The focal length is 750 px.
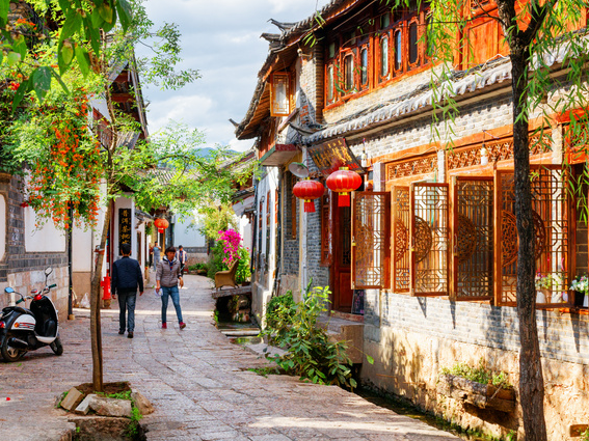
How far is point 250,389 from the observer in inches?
350

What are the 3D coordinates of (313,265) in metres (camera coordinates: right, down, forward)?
(0.35, 0.83, 13.87)

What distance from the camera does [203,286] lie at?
29.7 meters

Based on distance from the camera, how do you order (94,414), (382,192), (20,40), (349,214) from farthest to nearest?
(349,214) > (382,192) > (94,414) > (20,40)

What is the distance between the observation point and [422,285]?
8.67 metres

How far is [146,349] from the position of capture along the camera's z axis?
1213 cm

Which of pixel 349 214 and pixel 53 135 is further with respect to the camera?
pixel 349 214

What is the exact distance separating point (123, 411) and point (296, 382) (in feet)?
10.0

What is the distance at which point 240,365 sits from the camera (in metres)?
10.6

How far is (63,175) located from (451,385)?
15.9 feet

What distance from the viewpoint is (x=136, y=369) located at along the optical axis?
32.9 ft

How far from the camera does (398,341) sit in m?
10.4

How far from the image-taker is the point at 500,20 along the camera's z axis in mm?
5372

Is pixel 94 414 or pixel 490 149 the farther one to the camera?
pixel 490 149

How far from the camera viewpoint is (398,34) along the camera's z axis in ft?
37.5

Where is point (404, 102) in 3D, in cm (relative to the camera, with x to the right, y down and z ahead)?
(149, -160, 1014)

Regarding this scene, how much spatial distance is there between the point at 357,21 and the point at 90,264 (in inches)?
360

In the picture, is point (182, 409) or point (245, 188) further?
point (245, 188)

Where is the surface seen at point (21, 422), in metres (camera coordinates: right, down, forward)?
(-2.39, 1.77, 6.52)

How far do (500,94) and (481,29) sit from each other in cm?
125

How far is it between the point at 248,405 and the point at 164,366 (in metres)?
2.78

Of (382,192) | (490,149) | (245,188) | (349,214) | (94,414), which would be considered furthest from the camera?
(245,188)

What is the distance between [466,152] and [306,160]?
19.6 feet
